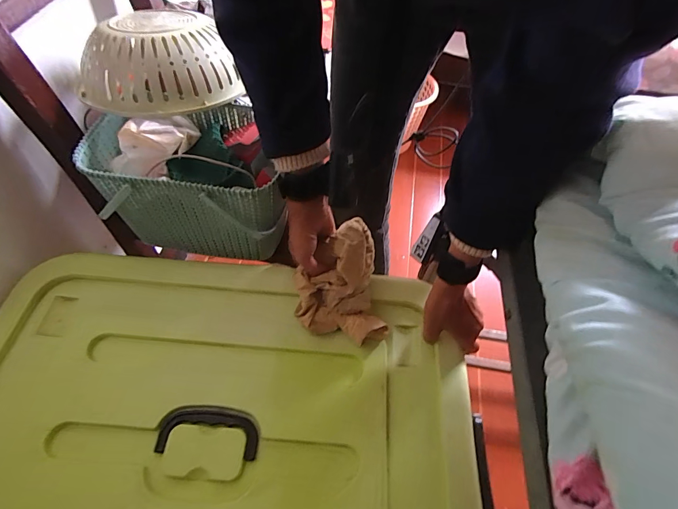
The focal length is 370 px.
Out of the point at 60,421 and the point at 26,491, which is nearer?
the point at 26,491

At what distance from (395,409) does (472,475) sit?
112mm

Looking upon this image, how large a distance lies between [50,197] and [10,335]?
21.0 centimetres

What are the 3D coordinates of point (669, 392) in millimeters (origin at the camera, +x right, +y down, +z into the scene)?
(147, 62, 163)

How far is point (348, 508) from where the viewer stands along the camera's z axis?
0.42 meters

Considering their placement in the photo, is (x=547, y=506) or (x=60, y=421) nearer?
(x=547, y=506)

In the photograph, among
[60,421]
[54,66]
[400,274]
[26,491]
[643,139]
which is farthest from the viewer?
[400,274]

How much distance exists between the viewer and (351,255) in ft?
1.62

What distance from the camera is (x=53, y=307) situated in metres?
0.52

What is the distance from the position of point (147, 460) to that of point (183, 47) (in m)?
0.52

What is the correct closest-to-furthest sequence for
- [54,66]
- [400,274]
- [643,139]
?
[643,139], [54,66], [400,274]

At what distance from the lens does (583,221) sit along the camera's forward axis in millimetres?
298

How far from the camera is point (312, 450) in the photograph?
45.1cm

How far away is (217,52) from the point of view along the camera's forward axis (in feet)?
1.68

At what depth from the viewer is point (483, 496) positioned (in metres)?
0.41

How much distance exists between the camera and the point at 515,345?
0.33m

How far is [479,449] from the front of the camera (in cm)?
44.2

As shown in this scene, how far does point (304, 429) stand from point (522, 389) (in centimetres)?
27.8

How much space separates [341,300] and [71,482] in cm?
37.1

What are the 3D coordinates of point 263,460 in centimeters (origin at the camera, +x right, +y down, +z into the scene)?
(-9.1, 24.8, 44.1)

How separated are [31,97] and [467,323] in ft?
1.98

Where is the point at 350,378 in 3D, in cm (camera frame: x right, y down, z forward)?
(1.6, 16.8, 49.7)
